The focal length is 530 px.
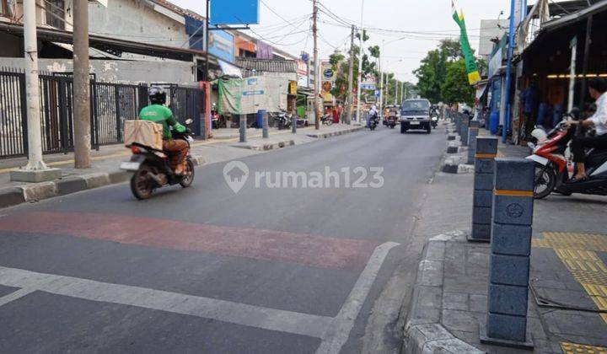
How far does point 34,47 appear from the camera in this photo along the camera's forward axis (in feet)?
30.1

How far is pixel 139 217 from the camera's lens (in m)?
7.52

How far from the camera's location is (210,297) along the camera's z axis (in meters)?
4.45

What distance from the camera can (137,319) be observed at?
13.1ft

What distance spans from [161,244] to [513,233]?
13.5ft

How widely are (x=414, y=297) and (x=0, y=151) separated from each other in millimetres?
10740

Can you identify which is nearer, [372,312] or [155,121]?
[372,312]

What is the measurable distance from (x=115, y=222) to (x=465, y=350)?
5312mm

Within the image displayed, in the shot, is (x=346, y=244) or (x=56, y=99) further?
(x=56, y=99)

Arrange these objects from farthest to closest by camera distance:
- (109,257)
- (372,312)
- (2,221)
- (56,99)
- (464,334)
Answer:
1. (56,99)
2. (2,221)
3. (109,257)
4. (372,312)
5. (464,334)

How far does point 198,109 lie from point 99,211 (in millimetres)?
12975

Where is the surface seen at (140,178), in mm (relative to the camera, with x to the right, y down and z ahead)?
(-2712, 21, 8812)

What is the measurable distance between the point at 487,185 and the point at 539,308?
2065mm

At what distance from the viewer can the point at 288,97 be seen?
37094 mm

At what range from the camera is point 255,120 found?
112ft

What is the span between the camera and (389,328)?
160 inches

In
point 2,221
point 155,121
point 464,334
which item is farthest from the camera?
point 155,121

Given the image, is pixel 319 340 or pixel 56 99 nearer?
pixel 319 340

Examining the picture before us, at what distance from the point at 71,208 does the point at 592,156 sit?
7948 mm

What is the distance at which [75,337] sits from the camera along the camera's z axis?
367 centimetres

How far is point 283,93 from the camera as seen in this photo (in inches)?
1227

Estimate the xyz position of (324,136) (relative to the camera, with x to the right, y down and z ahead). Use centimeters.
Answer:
(116, -221, 2870)

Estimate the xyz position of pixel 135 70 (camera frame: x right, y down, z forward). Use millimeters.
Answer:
(-6872, -4358, 21656)
